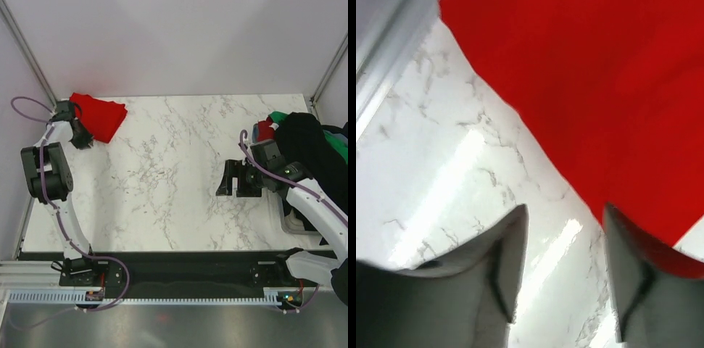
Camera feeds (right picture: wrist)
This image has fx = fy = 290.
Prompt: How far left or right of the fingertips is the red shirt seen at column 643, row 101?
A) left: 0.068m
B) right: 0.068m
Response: B)

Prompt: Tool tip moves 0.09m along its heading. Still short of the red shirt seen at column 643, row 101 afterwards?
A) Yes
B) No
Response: A)

